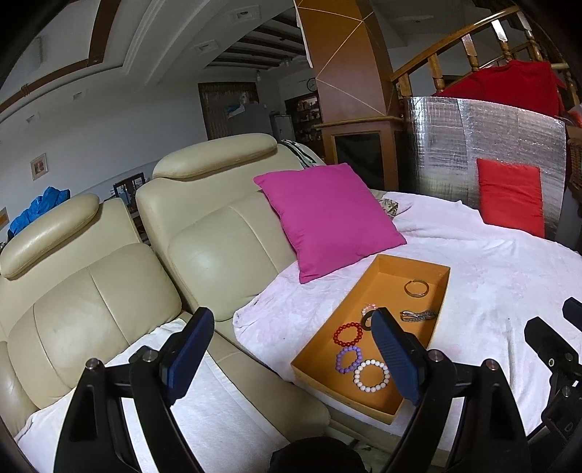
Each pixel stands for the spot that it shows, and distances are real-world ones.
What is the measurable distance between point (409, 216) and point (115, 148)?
13.482 feet

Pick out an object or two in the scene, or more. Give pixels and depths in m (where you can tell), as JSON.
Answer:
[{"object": "silver clip", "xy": [418, 316], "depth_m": 0.400}, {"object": "orange tray", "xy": [389, 281], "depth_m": 0.530}, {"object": "red bead bracelet", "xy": [348, 335]}, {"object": "white bead bracelet", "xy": [371, 375]}, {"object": "cream leather sofa", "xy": [204, 233], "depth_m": 0.606}, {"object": "purple bead bracelet", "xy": [348, 359]}]

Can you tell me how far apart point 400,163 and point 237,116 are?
4019 mm

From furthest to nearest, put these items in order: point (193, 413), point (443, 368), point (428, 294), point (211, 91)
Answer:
point (211, 91) > point (428, 294) > point (193, 413) > point (443, 368)

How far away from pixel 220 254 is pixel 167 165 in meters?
0.367

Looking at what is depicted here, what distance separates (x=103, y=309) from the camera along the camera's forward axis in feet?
1.403

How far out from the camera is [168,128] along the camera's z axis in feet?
10.464

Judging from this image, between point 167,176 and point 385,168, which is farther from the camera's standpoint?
point 385,168

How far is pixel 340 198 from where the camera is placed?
677mm

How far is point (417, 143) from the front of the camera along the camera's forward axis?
100.0 cm

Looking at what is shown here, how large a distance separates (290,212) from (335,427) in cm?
61.7

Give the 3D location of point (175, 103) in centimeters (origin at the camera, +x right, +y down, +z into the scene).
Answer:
(-215.1, -275.4, 312.3)

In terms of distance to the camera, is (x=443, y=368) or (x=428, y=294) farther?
(x=428, y=294)

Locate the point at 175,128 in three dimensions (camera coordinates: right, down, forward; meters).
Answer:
(-2.117, -2.254, 3.291)

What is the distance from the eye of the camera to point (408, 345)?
8.0 cm

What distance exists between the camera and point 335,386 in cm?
33.4

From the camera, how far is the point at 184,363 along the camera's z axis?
0.252 feet

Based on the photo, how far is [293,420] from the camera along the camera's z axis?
30.6cm
